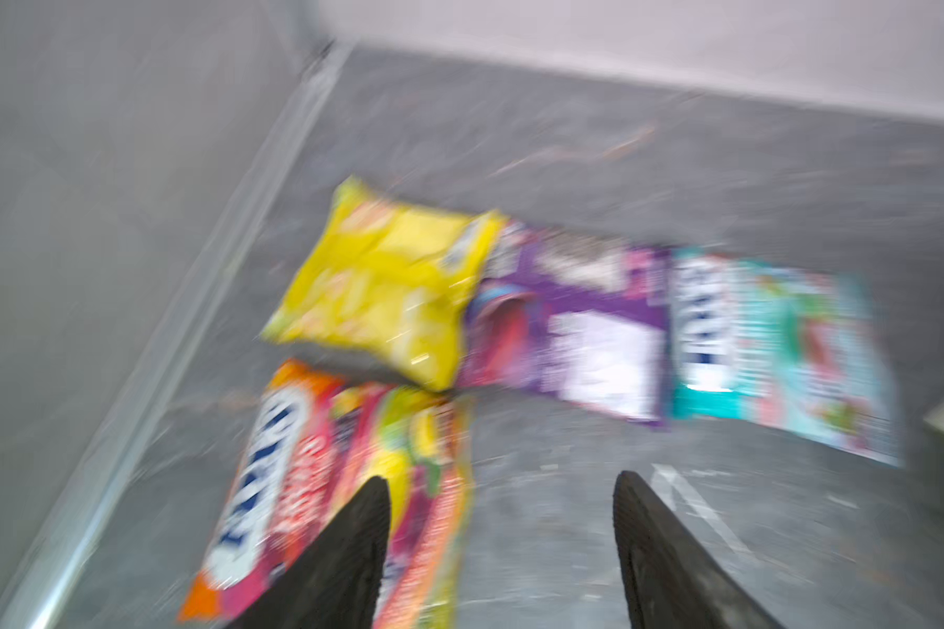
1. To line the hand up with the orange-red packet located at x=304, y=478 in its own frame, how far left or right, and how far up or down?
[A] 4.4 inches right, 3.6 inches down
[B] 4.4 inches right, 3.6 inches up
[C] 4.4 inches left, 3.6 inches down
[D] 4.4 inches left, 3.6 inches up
[C]
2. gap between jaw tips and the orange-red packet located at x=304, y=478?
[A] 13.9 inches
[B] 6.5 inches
[B]
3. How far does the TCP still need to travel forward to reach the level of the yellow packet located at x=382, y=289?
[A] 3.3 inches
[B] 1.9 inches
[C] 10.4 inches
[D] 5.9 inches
[D]
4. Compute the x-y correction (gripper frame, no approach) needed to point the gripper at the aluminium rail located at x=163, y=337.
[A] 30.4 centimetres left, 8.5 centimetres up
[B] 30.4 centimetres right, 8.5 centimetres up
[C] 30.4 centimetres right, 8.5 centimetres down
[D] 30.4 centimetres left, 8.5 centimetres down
[D]
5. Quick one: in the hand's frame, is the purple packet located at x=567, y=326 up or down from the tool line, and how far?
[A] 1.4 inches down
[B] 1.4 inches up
[A]
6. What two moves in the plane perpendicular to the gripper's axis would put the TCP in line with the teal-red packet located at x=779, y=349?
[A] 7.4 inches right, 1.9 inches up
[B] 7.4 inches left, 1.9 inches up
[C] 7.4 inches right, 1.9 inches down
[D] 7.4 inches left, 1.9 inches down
[C]
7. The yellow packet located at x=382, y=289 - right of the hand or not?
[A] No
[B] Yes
[A]
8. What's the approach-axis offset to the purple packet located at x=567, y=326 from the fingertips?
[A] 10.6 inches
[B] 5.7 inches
[B]
